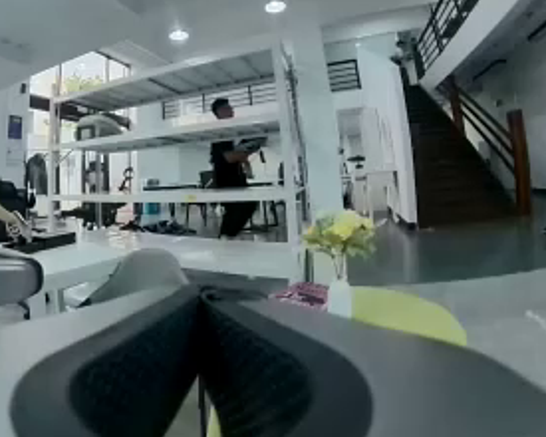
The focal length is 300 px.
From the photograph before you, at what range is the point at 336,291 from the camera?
0.84 m

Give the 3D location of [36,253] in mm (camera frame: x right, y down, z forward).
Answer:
(-1177, 252, 1271)

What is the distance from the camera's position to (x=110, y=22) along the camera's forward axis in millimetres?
2299

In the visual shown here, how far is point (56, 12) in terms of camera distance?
1988mm

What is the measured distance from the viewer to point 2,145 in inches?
156.71

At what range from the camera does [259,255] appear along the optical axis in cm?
194.9

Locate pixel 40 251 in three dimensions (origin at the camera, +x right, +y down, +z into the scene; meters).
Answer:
(-1.202, 0.249, 1.329)

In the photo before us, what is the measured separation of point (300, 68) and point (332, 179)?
803 millimetres

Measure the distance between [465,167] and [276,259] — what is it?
12.404 ft

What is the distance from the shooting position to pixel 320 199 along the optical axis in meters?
2.07

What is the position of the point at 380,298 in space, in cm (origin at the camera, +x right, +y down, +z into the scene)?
(35.6, 27.2, 103.9)

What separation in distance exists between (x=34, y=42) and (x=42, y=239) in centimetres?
295.7

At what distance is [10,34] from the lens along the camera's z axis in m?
2.13

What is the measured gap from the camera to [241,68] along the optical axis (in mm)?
1888

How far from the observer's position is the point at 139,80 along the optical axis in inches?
71.04

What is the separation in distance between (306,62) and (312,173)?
781 millimetres

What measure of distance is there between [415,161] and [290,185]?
2.80m

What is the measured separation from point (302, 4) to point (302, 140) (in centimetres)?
101.6
